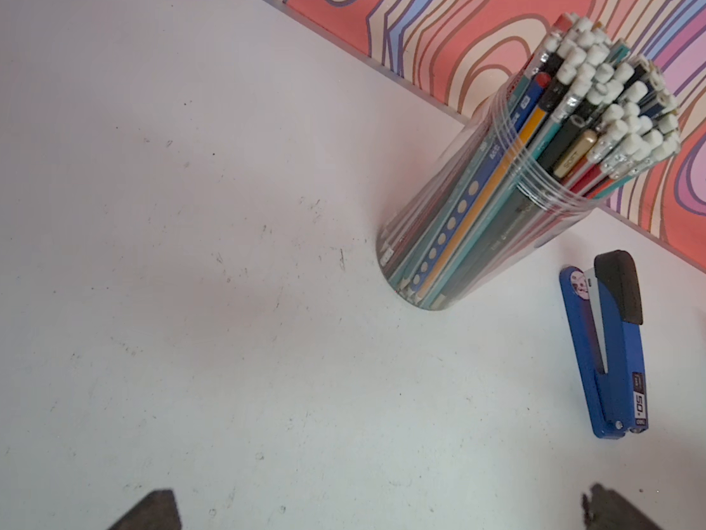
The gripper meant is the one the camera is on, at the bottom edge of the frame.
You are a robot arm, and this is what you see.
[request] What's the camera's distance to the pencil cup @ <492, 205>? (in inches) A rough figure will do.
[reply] 9 inches
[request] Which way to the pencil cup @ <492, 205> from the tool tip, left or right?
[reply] Right
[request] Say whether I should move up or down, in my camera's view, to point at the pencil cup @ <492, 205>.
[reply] Up
